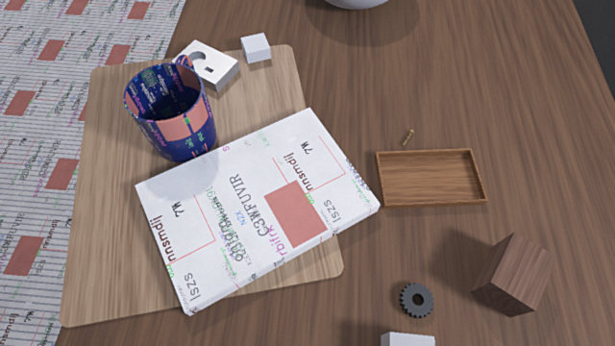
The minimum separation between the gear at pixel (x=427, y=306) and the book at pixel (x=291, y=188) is 7.2 cm.
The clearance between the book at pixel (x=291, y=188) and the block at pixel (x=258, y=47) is 10.3 cm.
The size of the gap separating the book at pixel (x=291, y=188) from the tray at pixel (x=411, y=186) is 0.7 cm.
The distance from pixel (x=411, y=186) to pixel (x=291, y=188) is 12.5 cm.
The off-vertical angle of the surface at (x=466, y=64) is 90°.
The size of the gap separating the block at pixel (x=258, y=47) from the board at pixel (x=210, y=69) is 1.3 cm.
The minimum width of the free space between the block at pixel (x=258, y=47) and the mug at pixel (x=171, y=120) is 6.9 cm.
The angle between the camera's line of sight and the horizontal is 61°.
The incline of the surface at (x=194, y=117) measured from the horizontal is 90°.
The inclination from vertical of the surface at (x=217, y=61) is 90°.
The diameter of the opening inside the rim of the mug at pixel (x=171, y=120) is 6.8 cm.
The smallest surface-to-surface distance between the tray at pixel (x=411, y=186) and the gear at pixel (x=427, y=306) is 7.4 cm.
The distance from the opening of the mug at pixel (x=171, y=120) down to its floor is 6.9 cm.
